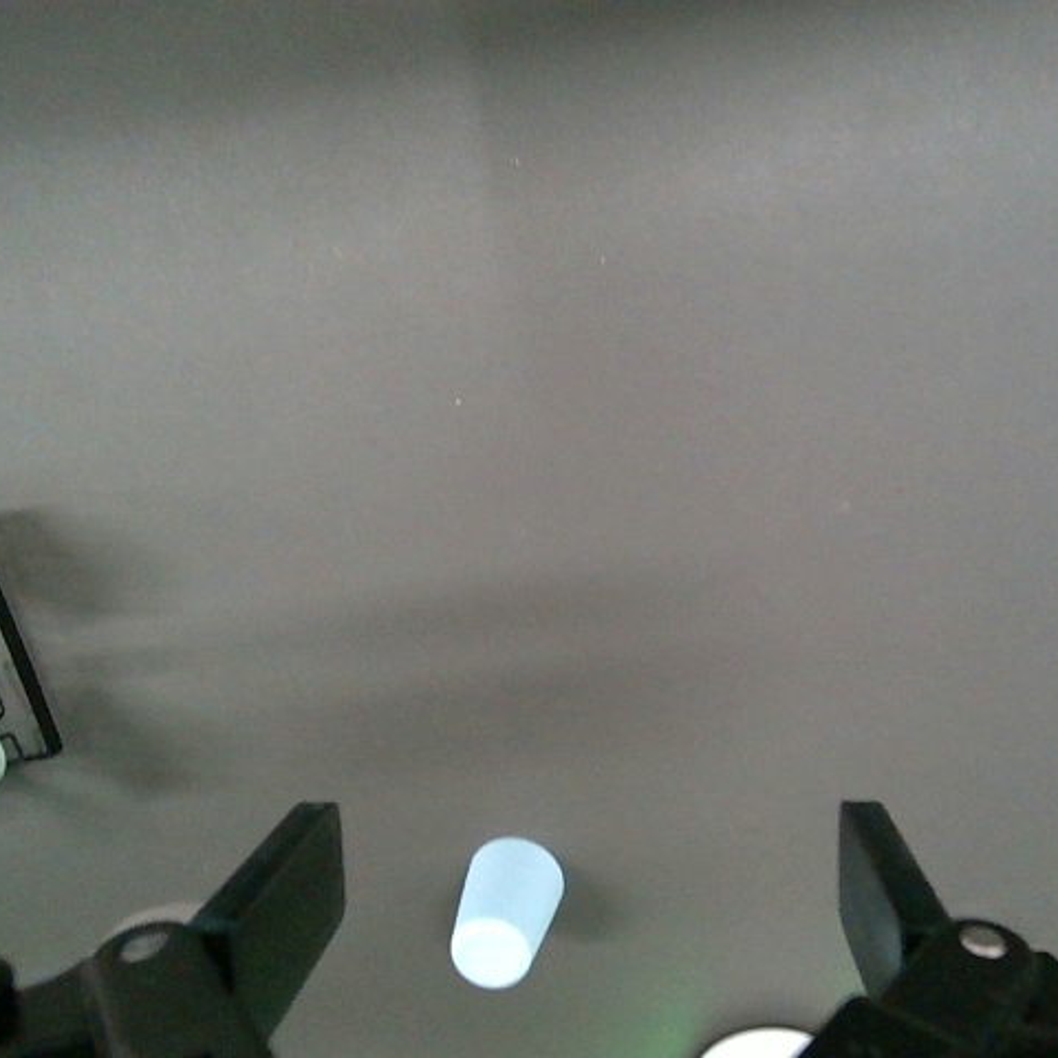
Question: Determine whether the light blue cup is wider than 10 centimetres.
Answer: No.

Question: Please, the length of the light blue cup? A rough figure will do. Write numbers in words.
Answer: Eleven centimetres.

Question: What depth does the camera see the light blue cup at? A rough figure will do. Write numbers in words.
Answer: Fifty-nine centimetres.

